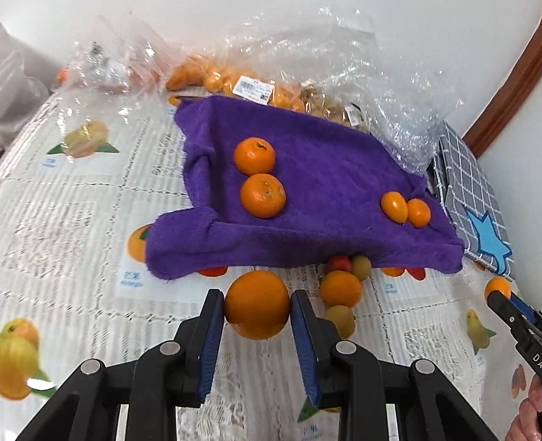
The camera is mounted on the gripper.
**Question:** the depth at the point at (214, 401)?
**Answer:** 14.1 centimeters

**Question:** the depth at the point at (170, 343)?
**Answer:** 7.3 centimeters

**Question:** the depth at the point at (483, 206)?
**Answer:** 43.5 centimeters

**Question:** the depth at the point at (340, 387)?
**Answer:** 6.3 centimeters

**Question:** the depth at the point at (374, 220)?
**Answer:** 30.6 centimeters

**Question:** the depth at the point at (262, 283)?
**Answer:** 11.3 centimeters

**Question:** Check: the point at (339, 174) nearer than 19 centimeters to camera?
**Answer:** nope

